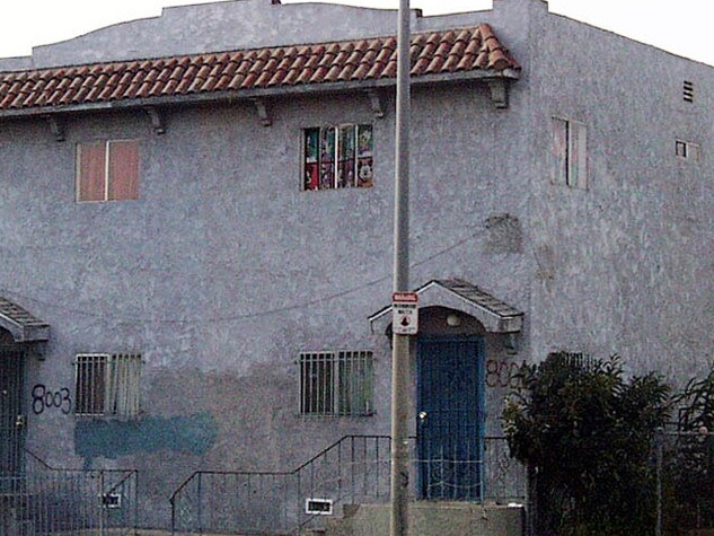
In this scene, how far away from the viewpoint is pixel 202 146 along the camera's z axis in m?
26.9

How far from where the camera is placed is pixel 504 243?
2433cm

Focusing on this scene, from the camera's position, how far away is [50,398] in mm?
27666

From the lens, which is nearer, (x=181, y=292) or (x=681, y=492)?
(x=681, y=492)

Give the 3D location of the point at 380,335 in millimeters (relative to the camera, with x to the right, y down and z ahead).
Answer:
(338, 966, 25063)

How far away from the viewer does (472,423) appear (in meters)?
24.4

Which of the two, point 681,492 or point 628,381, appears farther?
point 628,381

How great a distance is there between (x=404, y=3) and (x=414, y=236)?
5.94m

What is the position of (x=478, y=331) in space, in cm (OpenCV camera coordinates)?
(168, 87, 2429)

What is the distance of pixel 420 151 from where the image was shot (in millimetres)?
25098

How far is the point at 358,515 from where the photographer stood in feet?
76.2

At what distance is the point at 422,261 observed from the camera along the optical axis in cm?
2506

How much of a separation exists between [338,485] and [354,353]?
192 cm

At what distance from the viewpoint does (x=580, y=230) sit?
2530 centimetres

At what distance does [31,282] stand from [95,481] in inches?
139

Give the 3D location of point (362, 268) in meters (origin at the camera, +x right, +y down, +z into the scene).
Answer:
(0.08, 0.00, 25.46)

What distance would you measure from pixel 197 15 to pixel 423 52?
14.7 feet

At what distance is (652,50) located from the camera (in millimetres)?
27359

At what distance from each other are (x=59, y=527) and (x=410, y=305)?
870 centimetres

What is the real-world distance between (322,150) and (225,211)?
1864 millimetres

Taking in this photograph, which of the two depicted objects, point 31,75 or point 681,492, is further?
point 31,75
